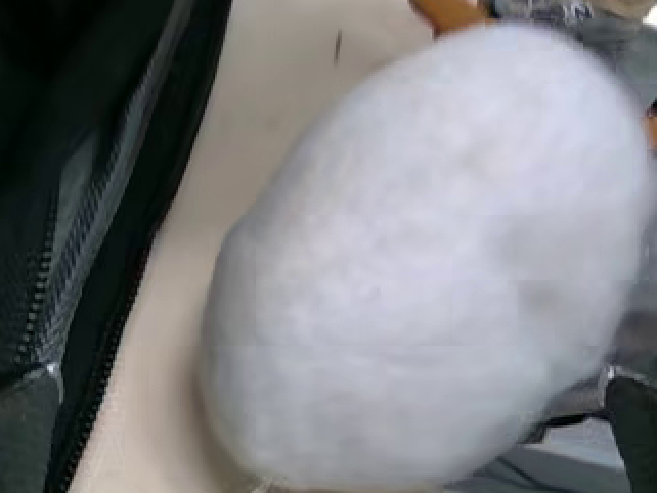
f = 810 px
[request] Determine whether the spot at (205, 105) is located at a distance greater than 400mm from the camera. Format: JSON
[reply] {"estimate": false}
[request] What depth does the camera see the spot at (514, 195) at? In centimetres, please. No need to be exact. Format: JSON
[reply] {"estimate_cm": 14}
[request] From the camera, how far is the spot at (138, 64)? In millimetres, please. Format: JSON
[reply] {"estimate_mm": 166}
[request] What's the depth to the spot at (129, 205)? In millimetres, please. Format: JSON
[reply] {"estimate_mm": 167}
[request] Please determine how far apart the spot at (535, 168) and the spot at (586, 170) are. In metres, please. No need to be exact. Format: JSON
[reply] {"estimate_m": 0.01}
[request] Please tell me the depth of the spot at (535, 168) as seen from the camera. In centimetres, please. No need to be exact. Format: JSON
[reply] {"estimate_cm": 14}
